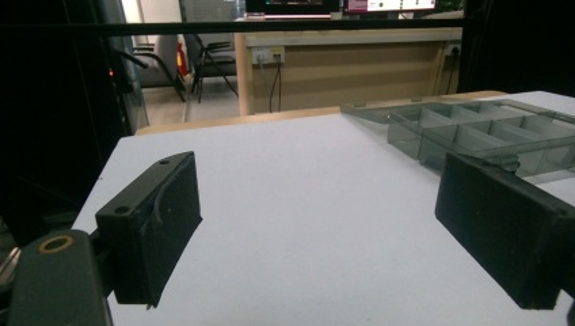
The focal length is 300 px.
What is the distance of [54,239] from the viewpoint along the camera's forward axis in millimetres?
61

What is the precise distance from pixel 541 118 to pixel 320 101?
1348 millimetres

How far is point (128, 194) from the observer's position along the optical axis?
0.235 feet

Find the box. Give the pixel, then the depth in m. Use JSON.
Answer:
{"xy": [488, 128], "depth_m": 0.339}

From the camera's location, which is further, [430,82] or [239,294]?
[430,82]

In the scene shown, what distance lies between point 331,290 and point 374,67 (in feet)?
5.31

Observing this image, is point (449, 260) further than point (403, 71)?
No

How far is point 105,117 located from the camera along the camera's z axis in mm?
1035

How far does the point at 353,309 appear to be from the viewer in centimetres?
17.1

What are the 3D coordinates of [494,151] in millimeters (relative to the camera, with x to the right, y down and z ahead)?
(189, -11, 267)

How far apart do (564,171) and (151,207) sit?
40.5cm

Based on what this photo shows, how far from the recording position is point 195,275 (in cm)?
19.4

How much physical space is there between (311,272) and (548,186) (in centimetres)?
26.9

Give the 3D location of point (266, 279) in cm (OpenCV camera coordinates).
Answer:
(-1.4, 7.5, 19.1)

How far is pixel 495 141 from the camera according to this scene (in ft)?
0.95

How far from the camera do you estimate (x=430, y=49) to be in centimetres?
162.1

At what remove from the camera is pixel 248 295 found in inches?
7.07

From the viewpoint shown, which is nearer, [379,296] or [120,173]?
[379,296]
